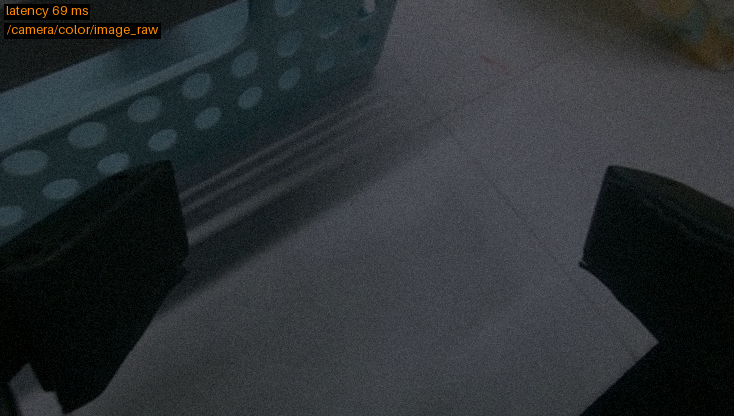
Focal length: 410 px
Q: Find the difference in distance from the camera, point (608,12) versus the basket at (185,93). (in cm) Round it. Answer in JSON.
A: {"value_cm": 9}
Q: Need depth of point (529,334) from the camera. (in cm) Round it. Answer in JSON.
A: {"value_cm": 13}
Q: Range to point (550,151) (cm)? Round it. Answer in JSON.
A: {"value_cm": 16}
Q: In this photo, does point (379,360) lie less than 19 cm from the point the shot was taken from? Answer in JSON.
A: {"value": true}
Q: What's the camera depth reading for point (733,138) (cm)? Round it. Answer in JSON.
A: {"value_cm": 18}
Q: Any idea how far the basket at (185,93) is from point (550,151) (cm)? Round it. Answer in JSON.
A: {"value_cm": 13}
